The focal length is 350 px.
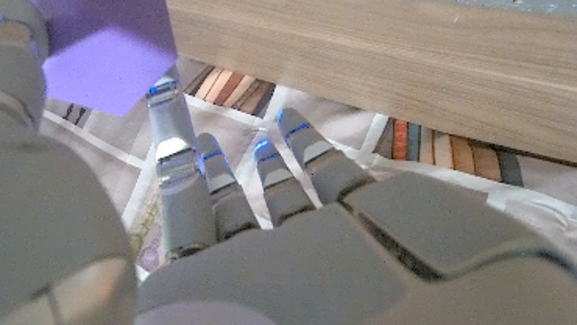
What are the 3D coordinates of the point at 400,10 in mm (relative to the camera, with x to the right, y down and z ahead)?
(97, -126, 330)

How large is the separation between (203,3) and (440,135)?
0.368m

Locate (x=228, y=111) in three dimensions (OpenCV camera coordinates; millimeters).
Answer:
(-116, -87, 642)

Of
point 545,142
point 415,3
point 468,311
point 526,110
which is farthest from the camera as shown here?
point 545,142

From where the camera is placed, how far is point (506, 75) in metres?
0.359

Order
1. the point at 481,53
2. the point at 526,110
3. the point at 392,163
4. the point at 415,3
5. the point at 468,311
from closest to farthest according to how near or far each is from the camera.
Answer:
the point at 468,311
the point at 415,3
the point at 481,53
the point at 526,110
the point at 392,163

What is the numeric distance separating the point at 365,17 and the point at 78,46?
307 millimetres

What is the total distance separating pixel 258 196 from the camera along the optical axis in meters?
0.576

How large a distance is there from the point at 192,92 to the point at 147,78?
563mm

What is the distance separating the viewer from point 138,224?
0.636m

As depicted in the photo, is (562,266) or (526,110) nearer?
(562,266)

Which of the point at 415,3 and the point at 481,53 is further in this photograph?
the point at 481,53

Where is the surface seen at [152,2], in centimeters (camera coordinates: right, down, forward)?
(-5.4, -5.8, 12.9)

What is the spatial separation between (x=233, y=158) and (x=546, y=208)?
1.381ft

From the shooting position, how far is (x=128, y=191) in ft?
2.166

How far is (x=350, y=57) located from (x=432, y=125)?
0.531 feet

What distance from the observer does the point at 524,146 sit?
469mm

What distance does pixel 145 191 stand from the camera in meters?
0.652

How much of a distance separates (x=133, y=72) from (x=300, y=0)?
0.932ft

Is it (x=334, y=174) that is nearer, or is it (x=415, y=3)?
(x=334, y=174)

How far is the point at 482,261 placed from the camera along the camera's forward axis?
0.063m

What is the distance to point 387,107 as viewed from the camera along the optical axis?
1.722ft

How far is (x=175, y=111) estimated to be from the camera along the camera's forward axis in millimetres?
142
